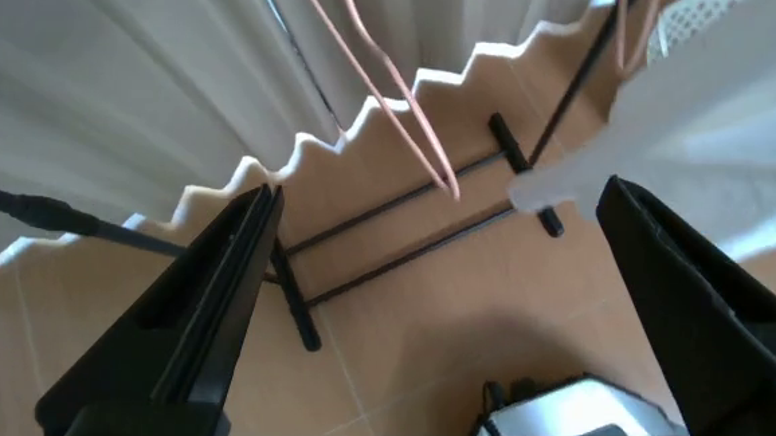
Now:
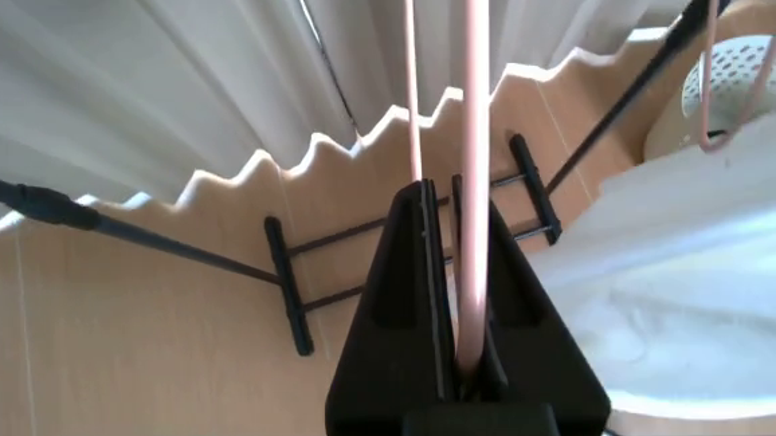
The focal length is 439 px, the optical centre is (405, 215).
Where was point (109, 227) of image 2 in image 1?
[108, 232]
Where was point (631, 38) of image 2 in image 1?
[592, 3]
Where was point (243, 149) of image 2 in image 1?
[231, 157]
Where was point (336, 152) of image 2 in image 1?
[321, 149]
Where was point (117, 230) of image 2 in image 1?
[116, 235]
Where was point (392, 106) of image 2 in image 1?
[368, 97]
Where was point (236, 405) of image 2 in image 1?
[254, 406]
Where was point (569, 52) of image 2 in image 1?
[535, 26]
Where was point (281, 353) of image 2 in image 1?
[290, 351]
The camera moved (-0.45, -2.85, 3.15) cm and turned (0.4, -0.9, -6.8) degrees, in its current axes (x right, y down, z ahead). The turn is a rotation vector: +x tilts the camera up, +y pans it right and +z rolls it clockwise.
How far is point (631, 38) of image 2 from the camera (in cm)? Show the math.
Same point in image 1: (592, 3)
Lens distortion: small
Corrected for the turn = (592, 3) rotated by (-0.4, 0.9, 6.8) degrees = (623, 29)
Parallax in y = 29 - 38 = -9 px, too small to triangulate
Depth ≈ 133.6 cm
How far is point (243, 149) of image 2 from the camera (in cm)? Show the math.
Same point in image 1: (231, 157)
Lens distortion: small
Corrected for the turn = (231, 157) rotated by (-0.4, 0.9, 6.8) degrees = (247, 141)
Parallax in y = 141 - 149 = -8 px, too small to triangulate
Depth ≈ 119.3 cm
